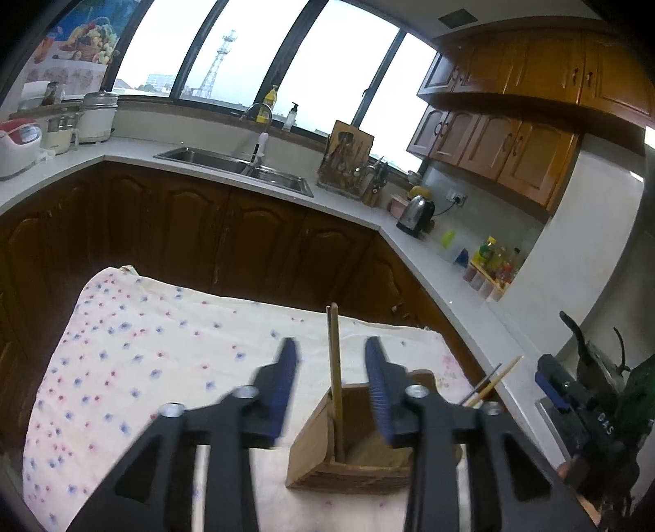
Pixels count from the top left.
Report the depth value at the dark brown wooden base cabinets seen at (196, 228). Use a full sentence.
The camera sees the dark brown wooden base cabinets seen at (196, 228) at a depth of 96.4cm.
